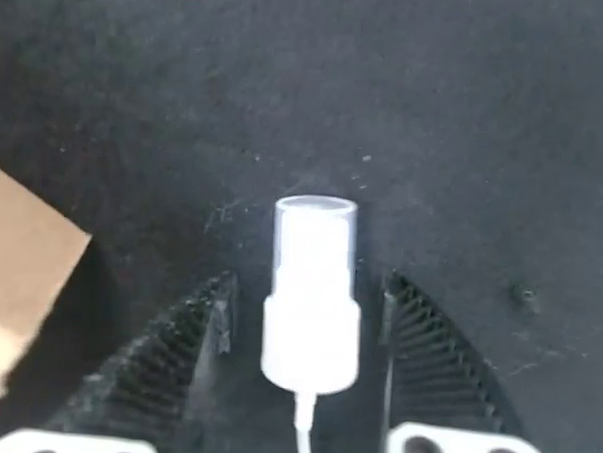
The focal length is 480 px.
[request] What's the range from the camera to the point at 254,27? I need it in mm. Reply in plain English.
[reply] It's roughly 118 millimetres from the lens.
[request] How far away from the viewer does the point at 592,79 sit? I need it in mm. Reply in plain English.
[reply] Roughly 142 millimetres from the viewpoint.
[request] Where along the depth axis is the point at 358,108, counting from the camera? I need it in mm. Reply in plain English.
[reply] 129 millimetres or so.
[request] Measure the straight-line distance from the point at 358,108 to the point at 210,240. I need it in mm. Reply in plain English.
[reply] ~52 millimetres
[request] What's the range from the camera to the point at 14,420? I need it in mm. Reply in plain English.
[reply] Looks like 129 millimetres.
[request] What is the distance between the camera and the point at 469,160? I need it in mm. Reply in plain English.
[reply] I'd say 139 millimetres.
